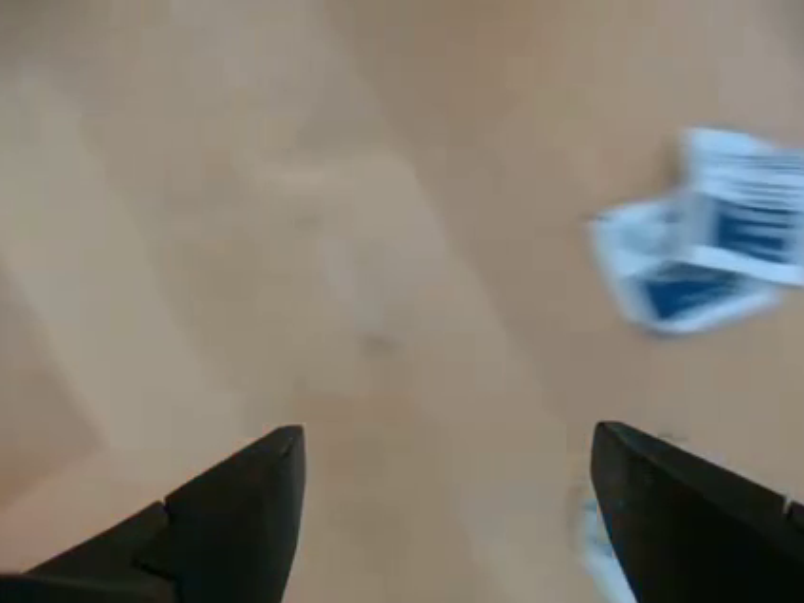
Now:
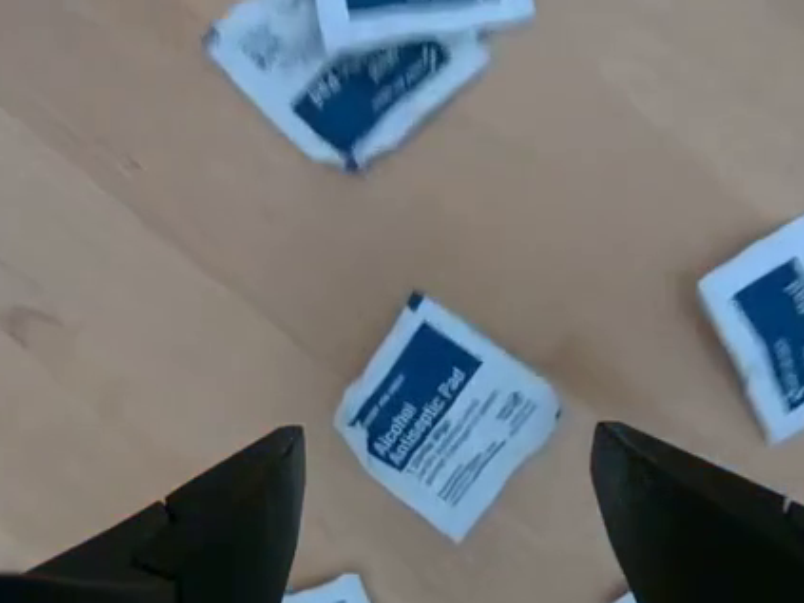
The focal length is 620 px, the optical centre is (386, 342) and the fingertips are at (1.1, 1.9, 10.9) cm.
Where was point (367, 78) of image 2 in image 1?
[689, 282]
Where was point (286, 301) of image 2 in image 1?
[574, 407]
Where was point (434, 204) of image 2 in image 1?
[704, 381]
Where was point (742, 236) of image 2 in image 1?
out of view
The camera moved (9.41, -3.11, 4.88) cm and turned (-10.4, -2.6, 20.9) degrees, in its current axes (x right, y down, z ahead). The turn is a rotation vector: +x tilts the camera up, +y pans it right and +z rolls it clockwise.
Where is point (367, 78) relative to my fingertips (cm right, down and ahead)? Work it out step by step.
Match in image 1: (689, 282)
Lens distortion: small
Without the rotation = (689, 282) rotated by (10.4, 2.6, -20.9) degrees = (675, 45)
Parallax in x = 675 - 367 = 308 px
Pixels from centre = 675 - 386 = 289 px
Depth = (focal length * move right - pixels from centre * move ahead) / parallax = (620 * 9.41 - 289 * 4.88) / 308 = (5834.2 - 1410.32) / 308 = 4423.88 / 308 = 14.4 cm
Right of the camera = (x - centre x) * depth / focal length = (367 - 386) * 14.4 / 620 = -0.4 cm
Down from the camera = (y - centre y) * depth / focal length = (78 - 342) * 14.4 / 620 = -6.1 cm
From the fingertips = (right, down, depth) - fingertips = (-0.4, -6.1, 14.4) - (1.1, 1.9, 10.9) = (-1.5, -8.0, 3.5) cm
Is that point where the fingertips would close? no
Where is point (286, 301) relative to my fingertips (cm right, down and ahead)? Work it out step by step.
Match in image 1: (574, 407)
Lens distortion: small
Without the rotation = (574, 407) rotated by (10.4, 2.6, -20.9) degrees = (597, 218)
Parallax in x = 597 - 286 = 311 px
Pixels from centre = 597 - 386 = 211 px
Depth = (focal length * move right - pixels from centre * move ahead) / parallax = (620 * 9.41 - 211 * 4.88) / 311 = (5834.2 - 1029.68) / 311 = 4804.52 / 311 = 15.4 cm
Right of the camera = (x - centre x) * depth / focal length = (286 - 386) * 15.4 / 620 = -2.5 cm
Down from the camera = (y - centre y) * depth / focal length = (301 - 342) * 15.4 / 620 = -1.0 cm
From the fingertips = (right, down, depth) - fingertips = (-2.5, -1.0, 15.4) - (1.1, 1.9, 10.9) = (-3.6, -2.9, 4.5) cm
Is that point where the fingertips would close? no
